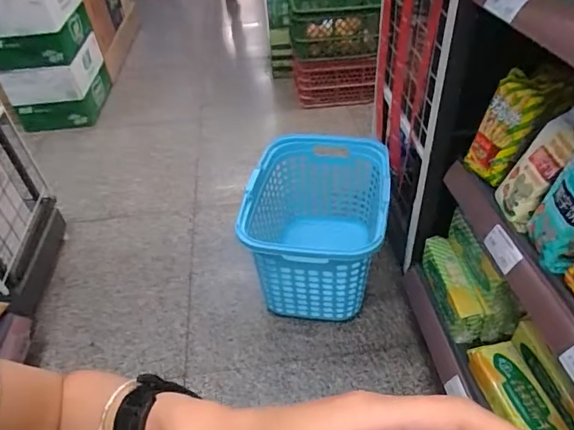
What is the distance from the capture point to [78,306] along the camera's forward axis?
1.130 meters

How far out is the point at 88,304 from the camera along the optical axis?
113.3 cm

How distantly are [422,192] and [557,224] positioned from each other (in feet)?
1.177

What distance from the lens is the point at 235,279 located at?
1.180m

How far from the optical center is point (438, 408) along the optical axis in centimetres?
16.5

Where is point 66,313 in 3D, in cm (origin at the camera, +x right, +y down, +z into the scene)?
(-53.4, 24.5, 111.1)

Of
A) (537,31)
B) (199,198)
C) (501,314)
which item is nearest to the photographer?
(537,31)

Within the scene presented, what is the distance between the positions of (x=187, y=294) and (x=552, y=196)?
85.1 cm

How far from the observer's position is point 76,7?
2027mm

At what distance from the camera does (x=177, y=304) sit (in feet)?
3.636

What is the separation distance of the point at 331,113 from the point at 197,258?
38.98 inches

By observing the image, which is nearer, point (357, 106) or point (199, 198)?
point (199, 198)

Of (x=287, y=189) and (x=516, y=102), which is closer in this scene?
(x=516, y=102)

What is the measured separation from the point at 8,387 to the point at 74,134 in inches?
73.00

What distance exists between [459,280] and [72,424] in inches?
28.55

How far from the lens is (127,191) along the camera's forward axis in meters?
1.557

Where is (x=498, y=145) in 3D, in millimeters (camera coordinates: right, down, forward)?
(336, -108, 715)

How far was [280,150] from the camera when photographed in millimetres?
1174

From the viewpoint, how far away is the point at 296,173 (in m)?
1.217

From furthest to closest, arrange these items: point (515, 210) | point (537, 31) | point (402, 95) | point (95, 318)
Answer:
1. point (95, 318)
2. point (402, 95)
3. point (515, 210)
4. point (537, 31)

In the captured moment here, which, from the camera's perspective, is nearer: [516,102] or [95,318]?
[516,102]

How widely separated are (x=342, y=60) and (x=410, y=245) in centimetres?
107.7

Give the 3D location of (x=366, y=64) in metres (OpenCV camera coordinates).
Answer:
(0.311, -0.573, 1.810)
